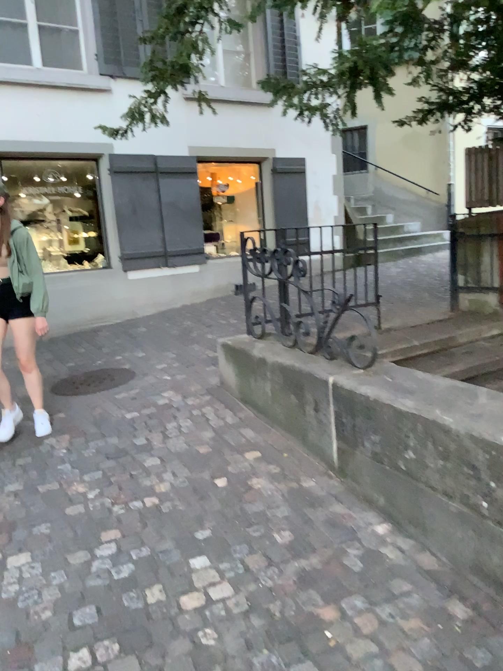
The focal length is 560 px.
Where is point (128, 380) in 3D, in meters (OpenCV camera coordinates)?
(-1.03, 0.44, 4.69)

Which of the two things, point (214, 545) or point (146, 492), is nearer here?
point (214, 545)

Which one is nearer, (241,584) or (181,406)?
(241,584)

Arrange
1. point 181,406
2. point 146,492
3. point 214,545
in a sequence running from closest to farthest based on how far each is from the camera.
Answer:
point 214,545
point 146,492
point 181,406

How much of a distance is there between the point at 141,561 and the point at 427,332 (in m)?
3.46

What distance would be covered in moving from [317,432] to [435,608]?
3.94 feet

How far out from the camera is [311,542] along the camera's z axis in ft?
8.05

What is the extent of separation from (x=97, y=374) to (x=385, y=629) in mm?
3412

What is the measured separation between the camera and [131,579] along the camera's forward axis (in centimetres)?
226

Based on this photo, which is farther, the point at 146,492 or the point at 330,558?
the point at 146,492

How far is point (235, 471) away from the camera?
3.10 metres

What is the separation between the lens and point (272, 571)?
7.45 feet

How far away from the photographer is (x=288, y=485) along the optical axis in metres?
2.94

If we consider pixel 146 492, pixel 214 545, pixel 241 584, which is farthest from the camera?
pixel 146 492

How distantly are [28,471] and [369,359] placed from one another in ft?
6.84

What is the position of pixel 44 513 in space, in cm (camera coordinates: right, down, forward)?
(-103, 93, 279)

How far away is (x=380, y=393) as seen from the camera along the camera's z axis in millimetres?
2619

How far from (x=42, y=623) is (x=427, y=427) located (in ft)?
5.41

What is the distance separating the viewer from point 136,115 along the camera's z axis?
280 centimetres

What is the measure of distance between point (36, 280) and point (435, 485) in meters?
2.64

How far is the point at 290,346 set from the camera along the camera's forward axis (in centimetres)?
380

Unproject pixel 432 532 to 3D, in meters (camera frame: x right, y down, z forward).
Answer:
(0.76, 0.85, 2.33)

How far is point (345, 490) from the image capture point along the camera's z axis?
288cm
